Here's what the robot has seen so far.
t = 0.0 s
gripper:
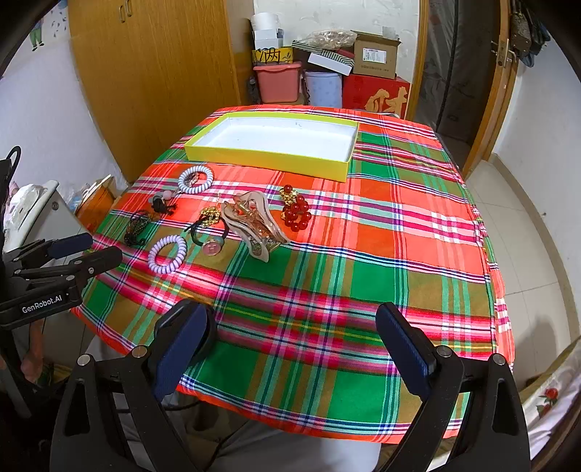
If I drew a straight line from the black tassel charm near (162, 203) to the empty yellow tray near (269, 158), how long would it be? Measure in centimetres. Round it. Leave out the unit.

17

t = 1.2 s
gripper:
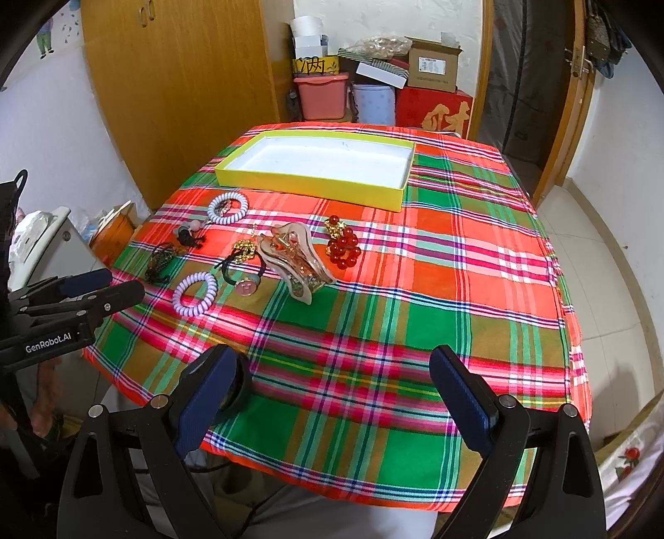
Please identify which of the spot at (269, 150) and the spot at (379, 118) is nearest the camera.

spot at (269, 150)

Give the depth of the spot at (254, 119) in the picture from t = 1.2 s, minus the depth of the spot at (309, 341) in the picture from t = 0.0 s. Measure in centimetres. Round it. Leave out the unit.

57

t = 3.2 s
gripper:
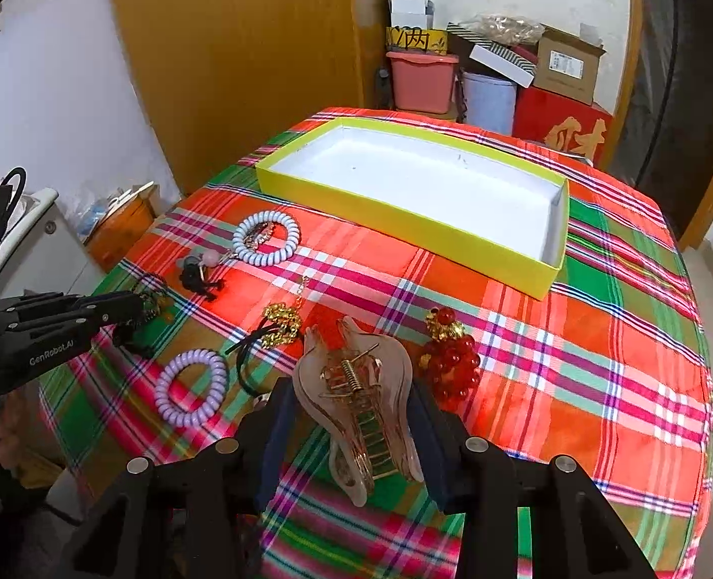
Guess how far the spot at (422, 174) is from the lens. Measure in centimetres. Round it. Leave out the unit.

30

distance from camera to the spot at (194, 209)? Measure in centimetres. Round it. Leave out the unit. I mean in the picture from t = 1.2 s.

33

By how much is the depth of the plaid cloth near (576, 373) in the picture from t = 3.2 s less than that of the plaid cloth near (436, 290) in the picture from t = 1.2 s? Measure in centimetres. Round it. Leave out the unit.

6

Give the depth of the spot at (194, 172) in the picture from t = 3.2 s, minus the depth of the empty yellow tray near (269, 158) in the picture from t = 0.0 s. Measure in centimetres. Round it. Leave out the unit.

72

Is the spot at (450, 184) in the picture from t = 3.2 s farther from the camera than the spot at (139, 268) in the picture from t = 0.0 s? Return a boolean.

true

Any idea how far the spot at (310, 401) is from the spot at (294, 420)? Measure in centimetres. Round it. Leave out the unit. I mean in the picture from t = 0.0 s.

2

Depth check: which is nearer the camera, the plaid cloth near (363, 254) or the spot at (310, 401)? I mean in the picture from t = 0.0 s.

spot at (310, 401)

